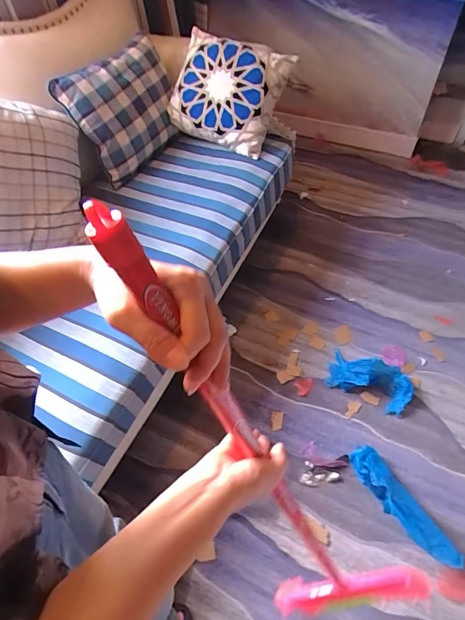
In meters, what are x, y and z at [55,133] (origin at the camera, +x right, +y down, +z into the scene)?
(-0.529, -0.527, 1.124)

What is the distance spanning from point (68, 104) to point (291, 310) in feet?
3.50

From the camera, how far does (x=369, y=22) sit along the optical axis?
1651mm

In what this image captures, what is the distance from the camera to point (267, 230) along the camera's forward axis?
1758 millimetres

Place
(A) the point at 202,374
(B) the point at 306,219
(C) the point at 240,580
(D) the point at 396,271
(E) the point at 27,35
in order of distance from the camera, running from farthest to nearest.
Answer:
1. (B) the point at 306,219
2. (D) the point at 396,271
3. (E) the point at 27,35
4. (C) the point at 240,580
5. (A) the point at 202,374

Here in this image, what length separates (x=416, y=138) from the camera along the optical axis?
2.08 metres

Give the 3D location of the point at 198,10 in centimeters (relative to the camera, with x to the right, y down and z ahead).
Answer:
(-16.9, -150.7, 188.9)

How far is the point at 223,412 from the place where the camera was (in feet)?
1.13

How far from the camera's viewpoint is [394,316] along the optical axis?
58.62 inches

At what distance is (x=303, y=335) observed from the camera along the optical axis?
1464mm

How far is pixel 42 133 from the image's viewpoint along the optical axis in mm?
1081

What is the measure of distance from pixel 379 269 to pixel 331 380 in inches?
22.84

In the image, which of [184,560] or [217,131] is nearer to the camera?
[184,560]

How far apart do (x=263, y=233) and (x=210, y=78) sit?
669mm

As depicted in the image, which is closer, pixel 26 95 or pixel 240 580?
pixel 240 580

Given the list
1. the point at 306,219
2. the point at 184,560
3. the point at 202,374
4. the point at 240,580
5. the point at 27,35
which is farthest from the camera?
the point at 306,219

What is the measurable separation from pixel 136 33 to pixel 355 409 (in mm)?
1593

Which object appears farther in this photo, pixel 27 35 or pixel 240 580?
pixel 27 35

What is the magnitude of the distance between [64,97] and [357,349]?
4.267ft

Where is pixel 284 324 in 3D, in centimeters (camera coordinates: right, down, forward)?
(20.7, 5.7, 150.4)

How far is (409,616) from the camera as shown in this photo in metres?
0.98

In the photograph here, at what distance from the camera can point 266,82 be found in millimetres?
1380

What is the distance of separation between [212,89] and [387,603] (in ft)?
5.47
